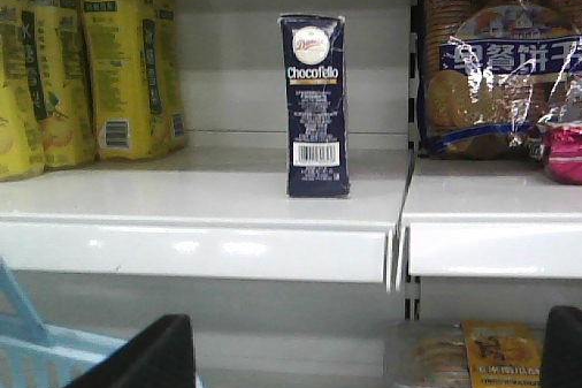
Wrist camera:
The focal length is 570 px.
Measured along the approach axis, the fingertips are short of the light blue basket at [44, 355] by 23 centimeters.
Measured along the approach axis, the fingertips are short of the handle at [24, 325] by 22 centimeters.
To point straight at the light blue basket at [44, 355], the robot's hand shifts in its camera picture down.
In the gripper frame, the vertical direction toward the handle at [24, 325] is down.
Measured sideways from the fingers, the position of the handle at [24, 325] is 22 centimeters left.
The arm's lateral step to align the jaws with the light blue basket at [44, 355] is 22 centimeters left.
